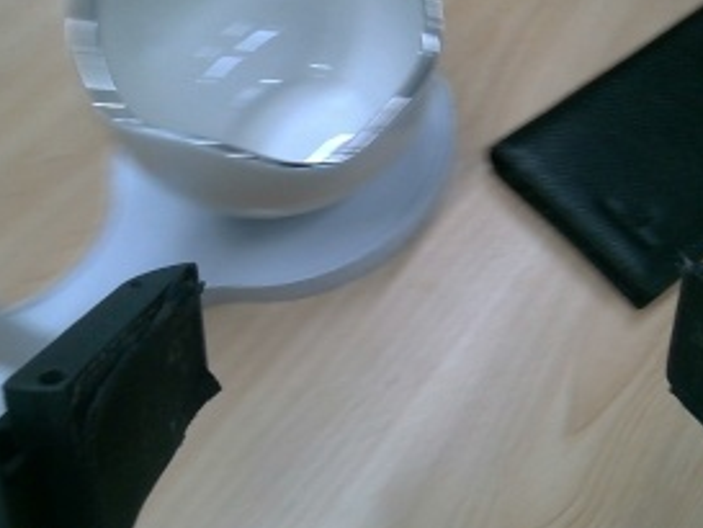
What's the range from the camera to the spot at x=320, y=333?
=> 23.6 centimetres.
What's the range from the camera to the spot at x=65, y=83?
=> 33.2 centimetres.
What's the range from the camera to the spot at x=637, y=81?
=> 24.9 centimetres.
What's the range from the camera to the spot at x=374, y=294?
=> 24.1 centimetres.
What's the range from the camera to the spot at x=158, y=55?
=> 22.3 centimetres.
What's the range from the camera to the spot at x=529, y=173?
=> 23.7 centimetres.
